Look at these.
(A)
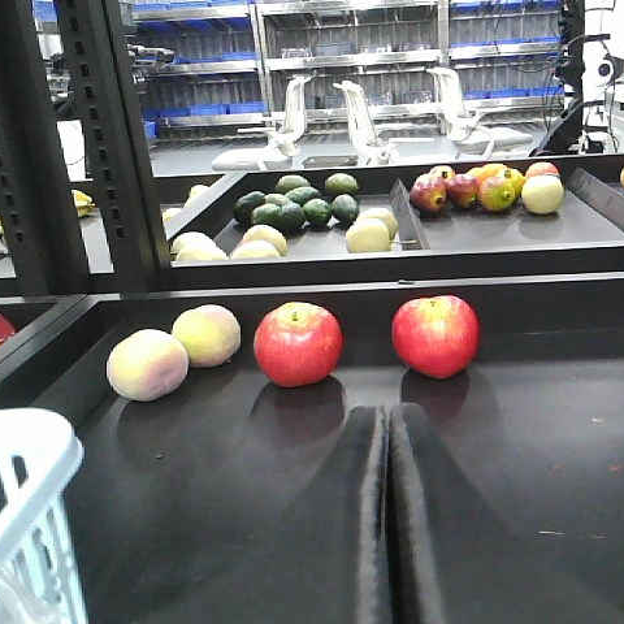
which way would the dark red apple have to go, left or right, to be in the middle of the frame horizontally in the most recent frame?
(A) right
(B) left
B
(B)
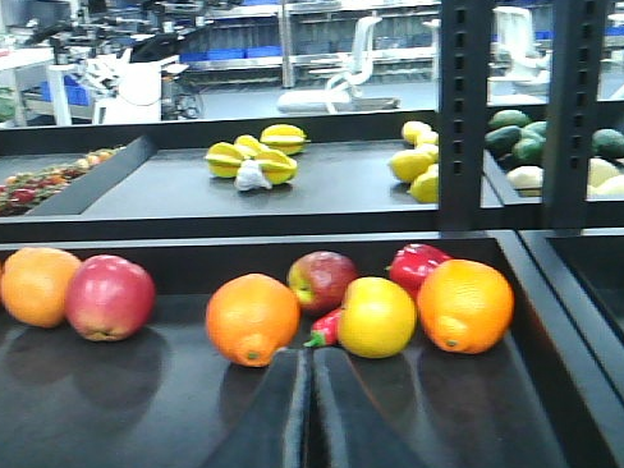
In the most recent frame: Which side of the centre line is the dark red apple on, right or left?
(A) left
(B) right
A
